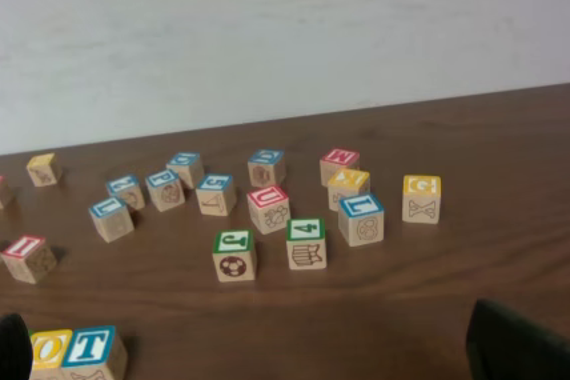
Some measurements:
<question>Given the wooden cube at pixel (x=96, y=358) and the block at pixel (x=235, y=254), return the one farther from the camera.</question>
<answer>the block</answer>
